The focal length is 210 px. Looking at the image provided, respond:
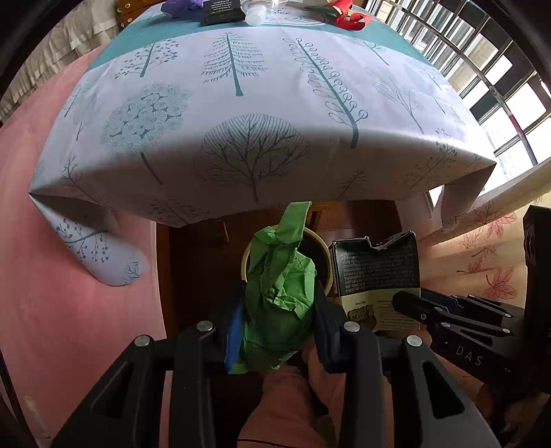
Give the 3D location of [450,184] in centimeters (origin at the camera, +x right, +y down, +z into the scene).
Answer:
(36.8, -10.1, 32.2)

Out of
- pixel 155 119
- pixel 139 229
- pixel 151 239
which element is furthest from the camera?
pixel 151 239

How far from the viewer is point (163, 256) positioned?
536mm

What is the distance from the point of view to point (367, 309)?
16.2 centimetres

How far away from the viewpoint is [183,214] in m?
0.244

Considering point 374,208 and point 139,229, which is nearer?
point 139,229

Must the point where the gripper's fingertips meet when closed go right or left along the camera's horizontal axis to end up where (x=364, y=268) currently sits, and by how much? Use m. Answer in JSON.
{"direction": "right", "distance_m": 0.078}

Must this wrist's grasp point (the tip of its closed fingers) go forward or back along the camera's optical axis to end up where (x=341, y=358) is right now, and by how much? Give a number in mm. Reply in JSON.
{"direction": "back", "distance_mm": 68}

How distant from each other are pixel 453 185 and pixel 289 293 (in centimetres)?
44.1

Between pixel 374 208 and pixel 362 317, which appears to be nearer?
pixel 362 317

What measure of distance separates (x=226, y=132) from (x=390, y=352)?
0.158 meters

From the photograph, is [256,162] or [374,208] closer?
[256,162]

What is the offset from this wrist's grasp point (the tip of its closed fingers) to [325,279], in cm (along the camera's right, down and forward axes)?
(13.7, 9.1, 41.9)

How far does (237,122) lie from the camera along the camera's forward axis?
0.136 meters

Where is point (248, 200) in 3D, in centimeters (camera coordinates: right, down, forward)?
(-3.0, -3.6, 24.0)

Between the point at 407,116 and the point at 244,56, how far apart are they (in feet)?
0.587

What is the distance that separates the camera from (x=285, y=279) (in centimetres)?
10.2

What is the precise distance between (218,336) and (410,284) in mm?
150

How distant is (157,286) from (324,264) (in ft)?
1.437

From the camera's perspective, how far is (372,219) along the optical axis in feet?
2.861

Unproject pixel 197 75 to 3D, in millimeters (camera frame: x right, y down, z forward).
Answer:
(-71, -146, 148)

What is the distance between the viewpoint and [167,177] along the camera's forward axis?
0.515 ft

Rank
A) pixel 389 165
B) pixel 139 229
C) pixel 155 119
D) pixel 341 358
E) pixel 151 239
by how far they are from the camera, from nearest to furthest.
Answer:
pixel 341 358 → pixel 155 119 → pixel 389 165 → pixel 139 229 → pixel 151 239

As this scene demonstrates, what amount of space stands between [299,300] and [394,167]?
0.605 feet

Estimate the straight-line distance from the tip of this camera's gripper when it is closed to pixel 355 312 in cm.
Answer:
8.3

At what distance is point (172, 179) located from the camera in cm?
16.0

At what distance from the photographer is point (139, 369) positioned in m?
0.048
